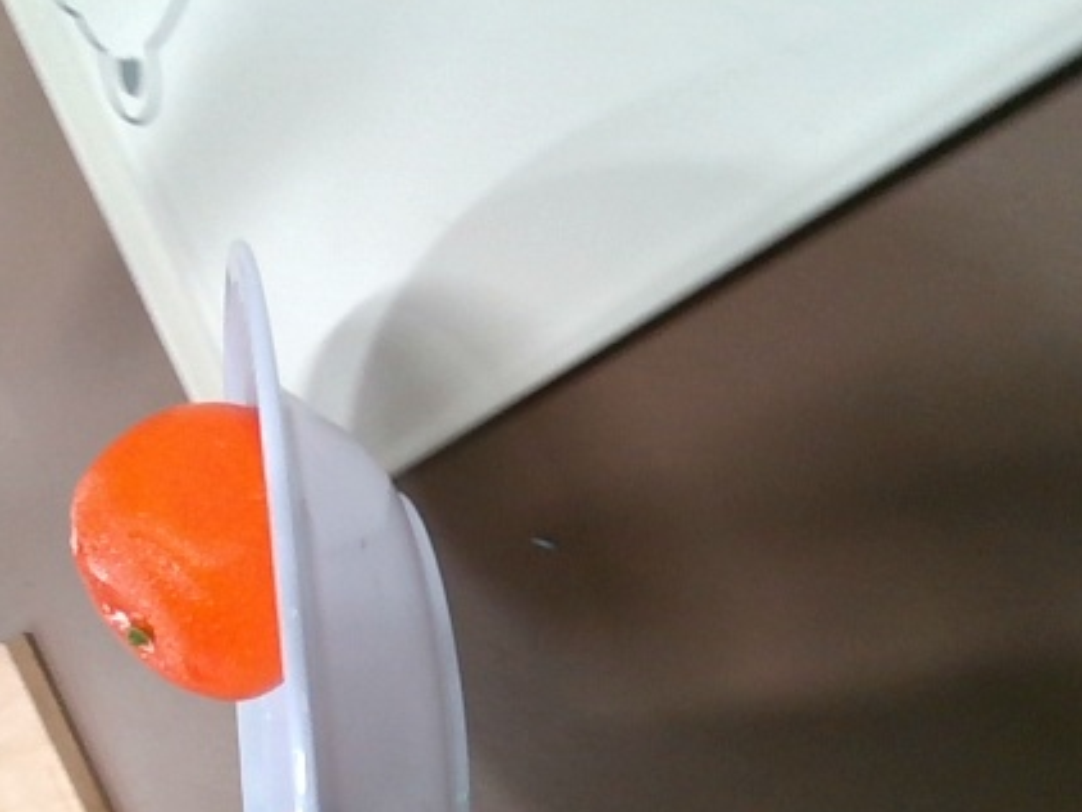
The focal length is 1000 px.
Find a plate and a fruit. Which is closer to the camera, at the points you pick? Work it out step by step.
Plate: pixel (357, 744), depth: about 15.1 cm
Fruit: pixel (167, 521), depth: about 18.7 cm
Comparison: 15.1 < 18.7
Closer to the camera: plate
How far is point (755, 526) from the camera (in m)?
0.223
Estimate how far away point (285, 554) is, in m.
0.147
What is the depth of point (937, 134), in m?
0.170
